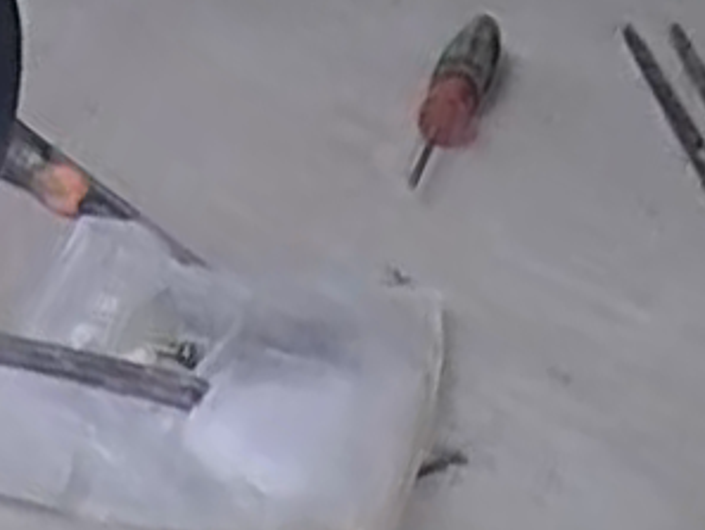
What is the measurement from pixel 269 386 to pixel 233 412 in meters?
0.024

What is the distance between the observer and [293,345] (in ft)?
2.501

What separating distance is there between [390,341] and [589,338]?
0.112m

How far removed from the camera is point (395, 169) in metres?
0.888

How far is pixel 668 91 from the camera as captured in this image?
96.9 cm

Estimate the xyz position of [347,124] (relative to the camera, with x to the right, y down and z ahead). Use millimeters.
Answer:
(-3, -80, 933)

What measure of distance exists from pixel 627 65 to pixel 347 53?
0.543 feet

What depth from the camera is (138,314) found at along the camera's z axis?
0.779 meters

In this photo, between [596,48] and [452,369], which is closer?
[452,369]

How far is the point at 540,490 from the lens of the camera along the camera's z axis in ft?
2.417

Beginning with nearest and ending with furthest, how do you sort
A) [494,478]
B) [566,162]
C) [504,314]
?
[494,478] < [504,314] < [566,162]

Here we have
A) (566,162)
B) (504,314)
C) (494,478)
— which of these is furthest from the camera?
(566,162)

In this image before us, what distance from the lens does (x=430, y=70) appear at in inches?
36.90

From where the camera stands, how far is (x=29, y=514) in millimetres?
693

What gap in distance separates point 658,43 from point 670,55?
0.023m

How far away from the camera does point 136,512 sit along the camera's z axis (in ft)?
2.302

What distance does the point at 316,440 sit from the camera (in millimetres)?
727

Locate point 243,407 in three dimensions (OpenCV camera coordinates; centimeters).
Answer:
(-5.0, 6.5, 74.4)

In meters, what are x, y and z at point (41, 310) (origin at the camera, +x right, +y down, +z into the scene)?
(-0.153, 0.022, 0.799)

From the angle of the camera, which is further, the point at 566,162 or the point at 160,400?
the point at 566,162

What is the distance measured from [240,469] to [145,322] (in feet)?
0.329

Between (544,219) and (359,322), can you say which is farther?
(544,219)

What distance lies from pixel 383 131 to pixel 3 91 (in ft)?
1.807
